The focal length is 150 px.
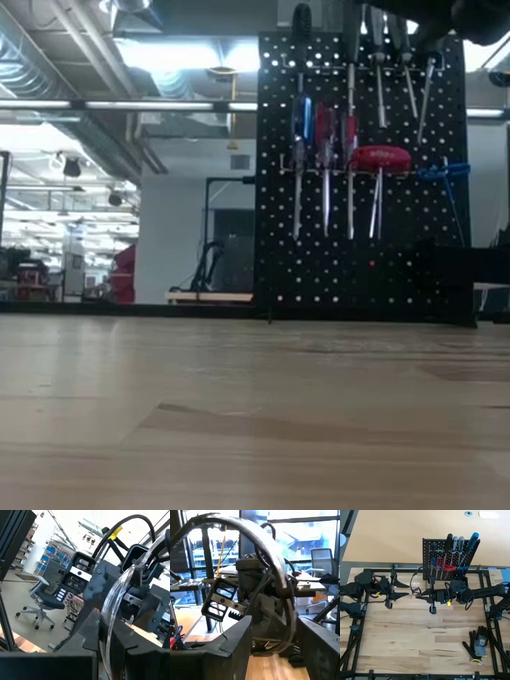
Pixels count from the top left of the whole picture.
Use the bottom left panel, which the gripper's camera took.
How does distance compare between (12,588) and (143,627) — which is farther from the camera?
(12,588)

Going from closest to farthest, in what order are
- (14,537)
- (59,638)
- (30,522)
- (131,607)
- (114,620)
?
(114,620) < (131,607) < (14,537) < (59,638) < (30,522)

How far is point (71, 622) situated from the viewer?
3571 millimetres

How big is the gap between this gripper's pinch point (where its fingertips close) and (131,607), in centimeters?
12.1

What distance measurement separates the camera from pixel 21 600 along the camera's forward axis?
3.32 meters

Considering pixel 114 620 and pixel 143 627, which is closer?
pixel 114 620

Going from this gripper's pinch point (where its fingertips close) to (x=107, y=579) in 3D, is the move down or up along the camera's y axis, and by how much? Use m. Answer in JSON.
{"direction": "up", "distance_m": 0.039}

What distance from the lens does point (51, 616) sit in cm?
340.0

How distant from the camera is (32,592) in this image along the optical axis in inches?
100.64

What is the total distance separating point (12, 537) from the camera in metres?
0.50

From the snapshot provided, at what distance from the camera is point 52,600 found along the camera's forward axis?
2587 millimetres

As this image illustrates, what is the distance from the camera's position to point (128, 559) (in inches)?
8.99

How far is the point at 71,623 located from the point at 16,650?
10.037ft

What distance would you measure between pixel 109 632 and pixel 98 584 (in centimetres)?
12.5

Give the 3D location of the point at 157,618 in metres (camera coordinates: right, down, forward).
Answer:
(0.091, 0.029, 0.190)

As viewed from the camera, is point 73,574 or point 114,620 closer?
point 114,620

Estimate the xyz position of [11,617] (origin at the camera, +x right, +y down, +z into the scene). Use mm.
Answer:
(-1165, 360, 2393)

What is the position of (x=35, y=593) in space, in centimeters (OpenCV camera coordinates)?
(-83.0, -2.1, 256.3)

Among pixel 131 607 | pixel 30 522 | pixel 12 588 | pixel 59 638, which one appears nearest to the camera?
pixel 131 607

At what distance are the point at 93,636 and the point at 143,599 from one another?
162 mm

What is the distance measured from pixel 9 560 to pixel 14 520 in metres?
3.31

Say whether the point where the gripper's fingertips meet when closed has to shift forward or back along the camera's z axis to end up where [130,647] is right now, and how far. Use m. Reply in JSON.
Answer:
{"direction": "back", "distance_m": 0.049}

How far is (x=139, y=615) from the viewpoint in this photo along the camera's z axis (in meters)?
0.20

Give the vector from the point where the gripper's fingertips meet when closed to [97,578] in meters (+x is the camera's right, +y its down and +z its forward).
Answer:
(0.006, -0.040, 0.093)

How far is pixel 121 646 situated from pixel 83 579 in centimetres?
16.4

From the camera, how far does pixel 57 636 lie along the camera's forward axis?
2.66 metres

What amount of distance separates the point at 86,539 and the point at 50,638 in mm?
3409
